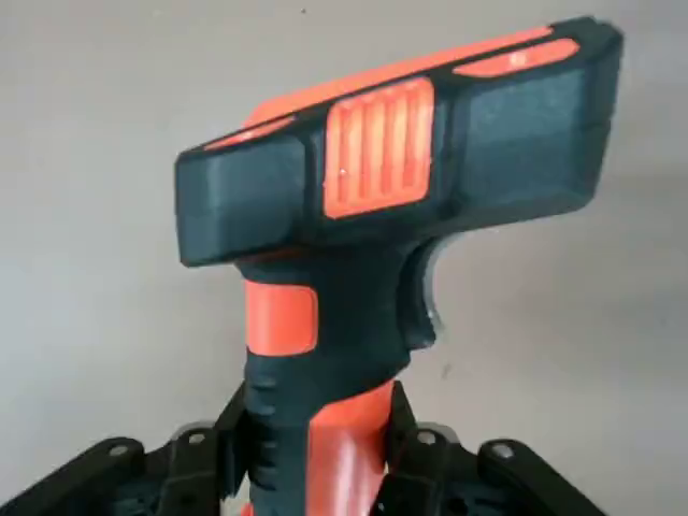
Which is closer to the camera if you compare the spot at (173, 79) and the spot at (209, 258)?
spot at (209, 258)
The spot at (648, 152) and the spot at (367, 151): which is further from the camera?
spot at (648, 152)
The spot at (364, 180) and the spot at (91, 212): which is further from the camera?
spot at (91, 212)
